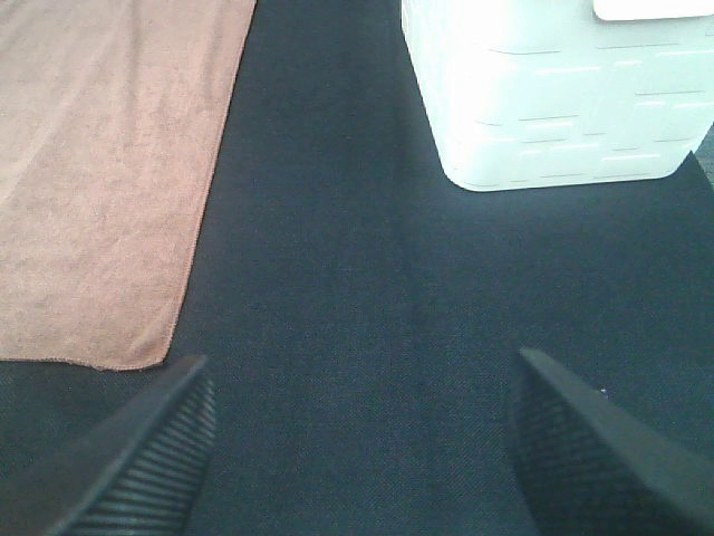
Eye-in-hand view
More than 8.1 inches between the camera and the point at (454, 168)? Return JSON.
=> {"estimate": true}
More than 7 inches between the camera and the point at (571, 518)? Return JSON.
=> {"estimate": false}
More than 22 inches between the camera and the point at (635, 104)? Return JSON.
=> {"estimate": false}
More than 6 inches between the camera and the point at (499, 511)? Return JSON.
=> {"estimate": true}
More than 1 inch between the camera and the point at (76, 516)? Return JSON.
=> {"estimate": true}
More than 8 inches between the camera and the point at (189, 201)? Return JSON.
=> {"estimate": true}
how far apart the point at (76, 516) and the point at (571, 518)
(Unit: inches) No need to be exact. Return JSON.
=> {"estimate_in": 3}
